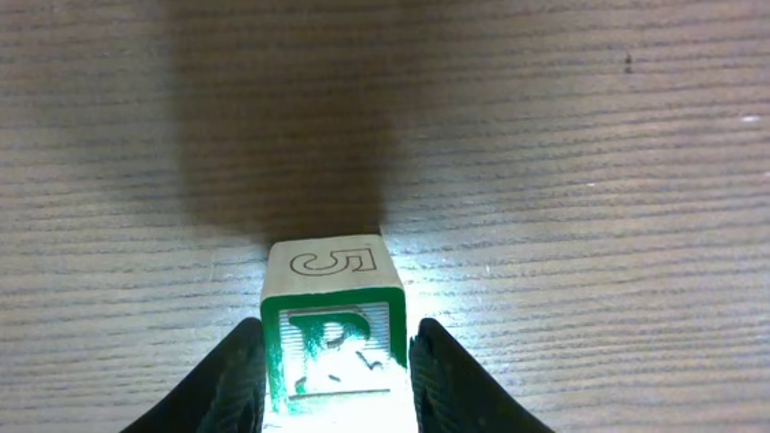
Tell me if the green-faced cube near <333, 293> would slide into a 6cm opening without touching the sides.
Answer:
yes
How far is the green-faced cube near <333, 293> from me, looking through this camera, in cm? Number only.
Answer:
8.7
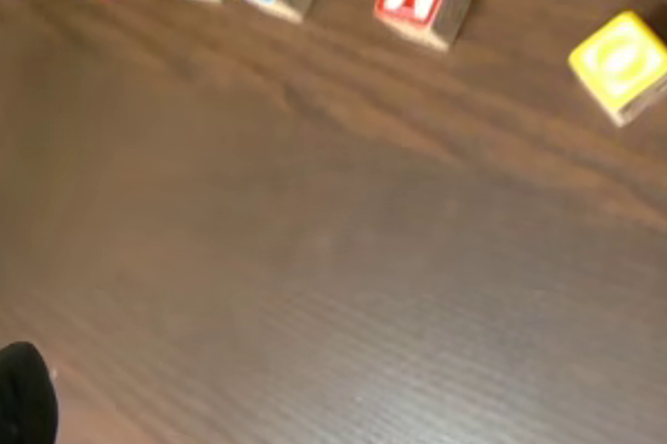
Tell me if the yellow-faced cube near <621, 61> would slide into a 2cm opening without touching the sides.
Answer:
no
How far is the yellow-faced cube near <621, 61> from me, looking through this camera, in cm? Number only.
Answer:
28.0
